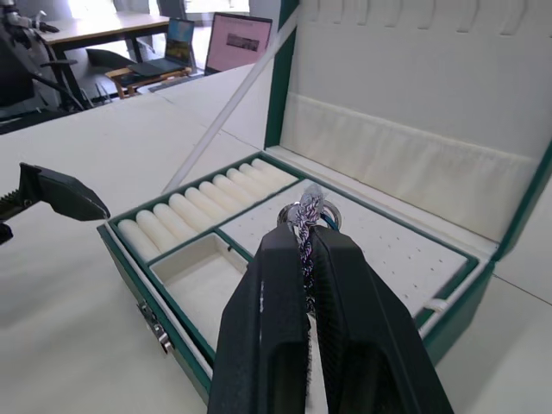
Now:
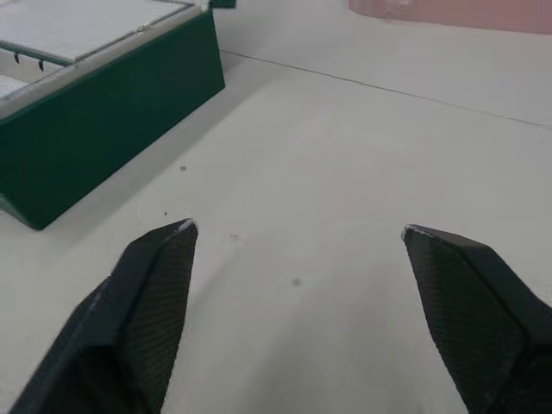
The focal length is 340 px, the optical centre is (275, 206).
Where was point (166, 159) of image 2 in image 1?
out of view
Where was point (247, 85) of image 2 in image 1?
[499, 332]
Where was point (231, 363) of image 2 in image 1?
out of view
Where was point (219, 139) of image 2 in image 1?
out of view
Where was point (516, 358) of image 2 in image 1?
on the gripper
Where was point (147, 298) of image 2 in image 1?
on the gripper
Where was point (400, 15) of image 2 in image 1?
out of view
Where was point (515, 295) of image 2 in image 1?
on the gripper
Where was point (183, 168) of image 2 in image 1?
out of view
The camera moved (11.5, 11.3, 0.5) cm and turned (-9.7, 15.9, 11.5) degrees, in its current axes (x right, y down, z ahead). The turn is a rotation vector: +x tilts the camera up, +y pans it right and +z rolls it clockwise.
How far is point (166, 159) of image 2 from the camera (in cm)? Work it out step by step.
Same point in image 1: out of view, so can't triangulate
Depth ≈ 21.3 cm
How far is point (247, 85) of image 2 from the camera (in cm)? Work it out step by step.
Same point in image 1: (499, 332)
Lens distortion: small
With the camera's turn undone = (499, 332) rotated by (9.7, -15.9, -11.5) degrees = (389, 228)
Disparity in y = 228 − 85 = 143 px
Pixels from centre = 228 − 206 = 22 px
Depth = (focal length × move down − pixels from centre × move ahead) ÷ disparity = (340 × 11.3 − 22 × 0.5) ÷ 143 = (3842 − 11) ÷ 143 = 3831 ÷ 143 = 26.8 cm
